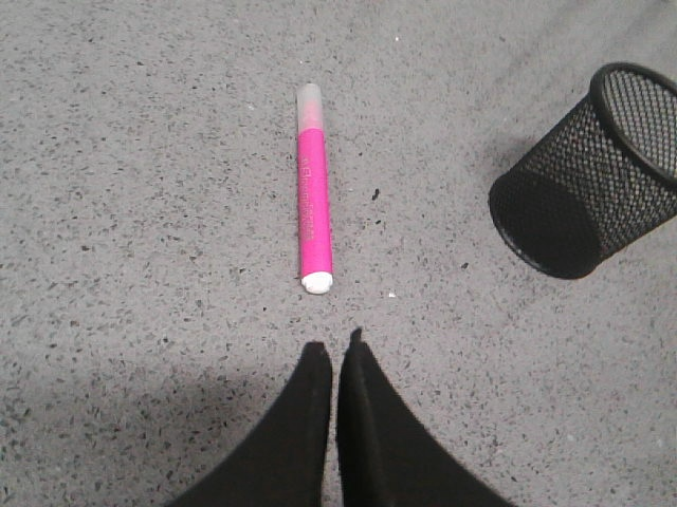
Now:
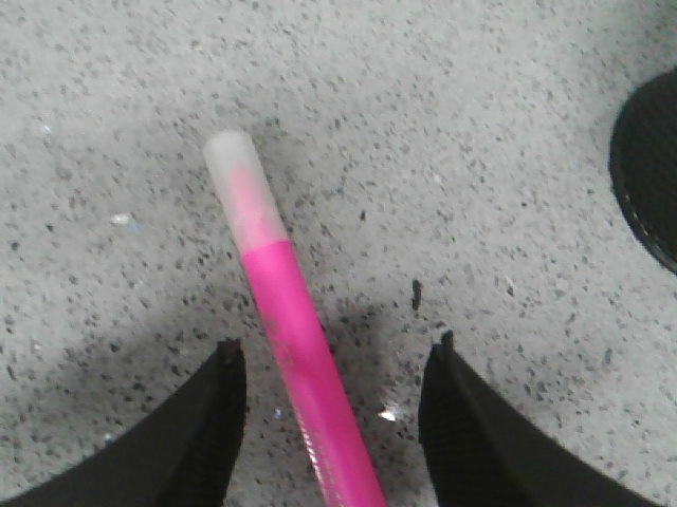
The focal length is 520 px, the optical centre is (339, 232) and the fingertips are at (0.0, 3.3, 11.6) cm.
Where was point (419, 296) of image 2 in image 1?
[376, 196]
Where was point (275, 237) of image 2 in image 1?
[319, 129]
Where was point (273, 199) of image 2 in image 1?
[322, 121]
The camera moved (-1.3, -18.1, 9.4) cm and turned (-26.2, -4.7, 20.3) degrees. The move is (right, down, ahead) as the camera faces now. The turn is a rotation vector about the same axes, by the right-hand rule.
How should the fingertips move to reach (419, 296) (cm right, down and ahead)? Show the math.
In image 1: (376, 196)
Lens distortion: small
With the camera's turn undone = (376, 196) rotated by (26.2, 4.7, -20.3) degrees = (364, -88)
Parallax in y = -88 − 296 = -384 px
Pixels from centre = -88 − 232 = -320 px
Depth = (focal length × move down − pixels from centre × move ahead) ÷ parallax = (520 × (-18.1) − (-320) × 9.4) ÷ (-384) = (-9412 − (-3008)) ÷ (-384) = -6404 ÷ (-384) = 16.7 cm
Right of the camera = (x − centre x) × depth ÷ focal length = (419 − 339) × 16.7 ÷ 520 = 2.6 cm
Down from the camera = (y − centre y) × depth ÷ focal length = (296 − 232) × 16.7 ÷ 520 = 2.1 cm
Offset = (right, down, depth) − fingertips = (2.6, 2.1, 16.7) − (0.0, 3.3, 11.6) = (2.6, -1.2, 5.1) cm
If I closed now, would that point be between the fingertips? no
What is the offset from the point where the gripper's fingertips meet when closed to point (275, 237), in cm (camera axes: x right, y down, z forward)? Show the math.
In image 1: (319, 129)
Lens distortion: small
With the camera's turn undone = (319, 129) rotated by (26.2, 4.7, -20.3) degrees = (271, -149)
Parallax in y = -149 − 237 = -386 px
Pixels from centre = -149 − 232 = -381 px
Depth = (focal length × move down − pixels from centre × move ahead) ÷ parallax = (520 × (-18.1) − (-381) × 9.4) ÷ (-386) = (-9412 − (-3581.4)) ÷ (-386) = -5830.6 ÷ (-386) = 15.1 cm
Right of the camera = (x − centre x) × depth ÷ focal length = (275 − 339) × 15.1 ÷ 520 = -1.9 cm
Down from the camera = (y − centre y) × depth ÷ focal length = (237 − 232) × 15.1 ÷ 520 = 0.1 cm
Offset = (right, down, depth) − fingertips = (-1.9, 0.1, 15.1) − (0.0, 3.3, 11.6) = (-1.9, -3.2, 3.5) cm
If I closed now, would that point be between the fingertips? no
